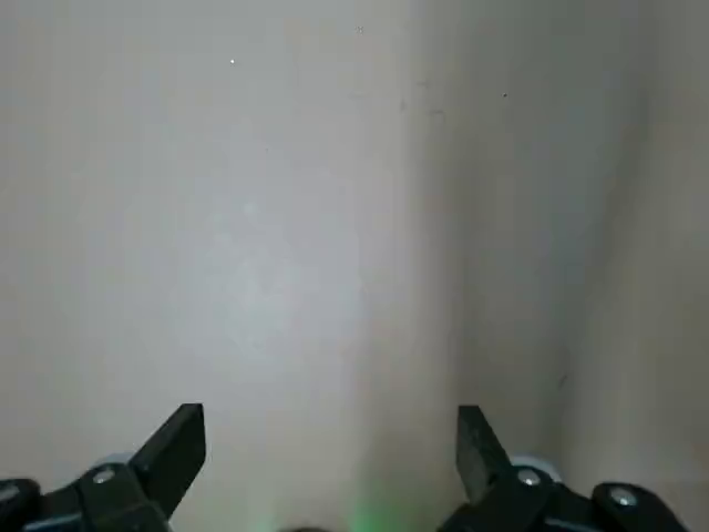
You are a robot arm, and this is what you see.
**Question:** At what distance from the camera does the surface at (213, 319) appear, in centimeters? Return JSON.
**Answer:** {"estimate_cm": 59.4}

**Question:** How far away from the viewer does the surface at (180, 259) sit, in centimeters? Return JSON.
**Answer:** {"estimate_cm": 57.5}

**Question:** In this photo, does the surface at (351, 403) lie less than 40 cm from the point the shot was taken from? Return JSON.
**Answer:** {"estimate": false}

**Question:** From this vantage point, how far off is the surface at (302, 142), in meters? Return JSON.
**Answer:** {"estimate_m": 0.538}

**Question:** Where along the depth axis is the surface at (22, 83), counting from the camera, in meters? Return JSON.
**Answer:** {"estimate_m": 0.526}

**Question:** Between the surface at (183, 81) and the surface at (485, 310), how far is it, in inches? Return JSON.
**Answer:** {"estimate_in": 19.1}

